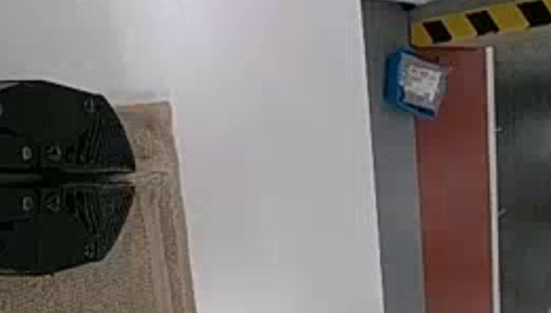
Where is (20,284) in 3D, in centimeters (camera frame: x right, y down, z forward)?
(-10.2, 5.1, 18.1)

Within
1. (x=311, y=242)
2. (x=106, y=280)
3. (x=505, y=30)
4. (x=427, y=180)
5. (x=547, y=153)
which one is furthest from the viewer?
(x=547, y=153)

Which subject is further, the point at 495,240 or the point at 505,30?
the point at 495,240

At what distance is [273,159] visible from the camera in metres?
0.306

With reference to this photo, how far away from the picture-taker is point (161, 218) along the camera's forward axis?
0.241 metres

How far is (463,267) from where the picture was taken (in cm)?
239.3

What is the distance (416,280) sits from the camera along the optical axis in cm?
205.7

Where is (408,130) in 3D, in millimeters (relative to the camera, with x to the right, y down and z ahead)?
(584, -115, 1999)

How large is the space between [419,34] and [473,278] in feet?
4.575

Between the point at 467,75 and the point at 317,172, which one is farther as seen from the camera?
the point at 467,75

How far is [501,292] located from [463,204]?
842mm

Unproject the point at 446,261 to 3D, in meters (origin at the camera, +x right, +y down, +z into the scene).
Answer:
(0.862, 0.527, 2.254)

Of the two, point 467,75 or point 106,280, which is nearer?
point 106,280

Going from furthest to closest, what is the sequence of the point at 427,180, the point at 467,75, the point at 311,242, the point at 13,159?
the point at 467,75 → the point at 427,180 → the point at 311,242 → the point at 13,159

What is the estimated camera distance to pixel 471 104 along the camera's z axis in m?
2.442

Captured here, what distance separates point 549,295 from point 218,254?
408.0cm

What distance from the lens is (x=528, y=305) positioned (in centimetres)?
314.9

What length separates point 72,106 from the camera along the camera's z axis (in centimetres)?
16.1

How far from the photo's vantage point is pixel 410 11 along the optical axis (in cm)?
197.0

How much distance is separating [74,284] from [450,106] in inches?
90.93

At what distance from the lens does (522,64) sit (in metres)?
3.029

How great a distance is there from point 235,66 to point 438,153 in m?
2.069

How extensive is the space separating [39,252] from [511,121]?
3210 mm
